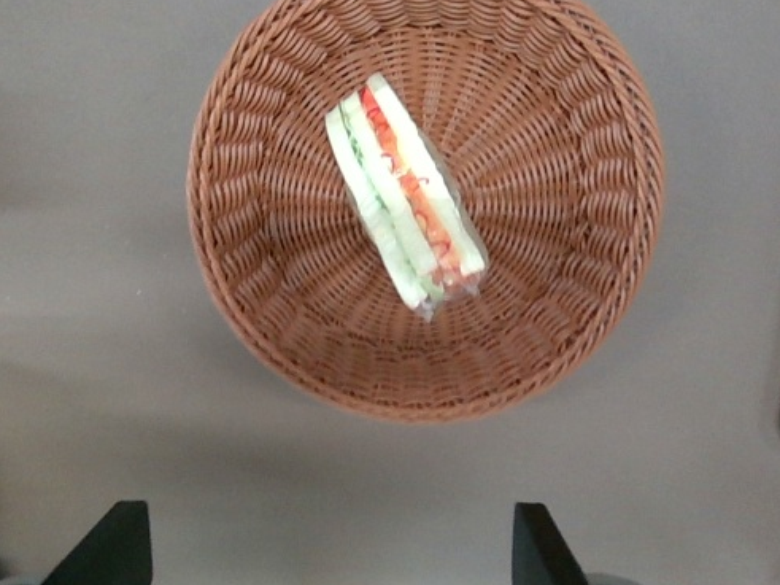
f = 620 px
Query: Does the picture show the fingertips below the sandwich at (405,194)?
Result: Yes
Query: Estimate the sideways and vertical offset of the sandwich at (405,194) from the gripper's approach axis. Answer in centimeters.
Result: 2.6 cm to the right, 8.7 cm up
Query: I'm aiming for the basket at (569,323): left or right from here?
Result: Right
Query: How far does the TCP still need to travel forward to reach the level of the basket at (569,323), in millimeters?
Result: 256 mm
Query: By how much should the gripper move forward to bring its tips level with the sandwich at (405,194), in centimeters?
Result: 19.2 cm
